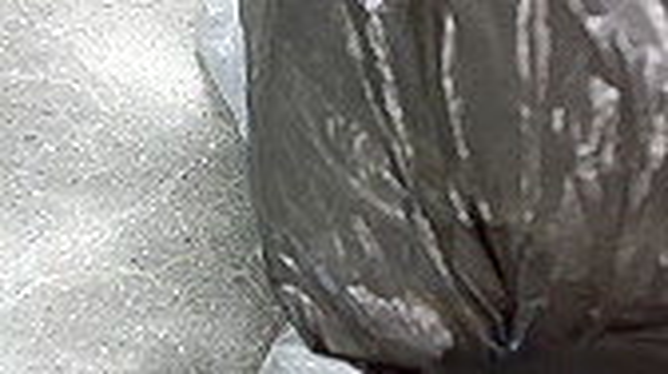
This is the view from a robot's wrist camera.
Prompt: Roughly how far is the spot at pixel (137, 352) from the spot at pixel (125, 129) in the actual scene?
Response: approximately 15.6 centimetres

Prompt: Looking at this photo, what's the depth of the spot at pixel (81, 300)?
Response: approximately 23.5 centimetres

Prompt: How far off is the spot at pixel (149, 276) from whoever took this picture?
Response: approximately 25.9 centimetres

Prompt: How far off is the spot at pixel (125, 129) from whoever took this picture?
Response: approximately 25.2 centimetres

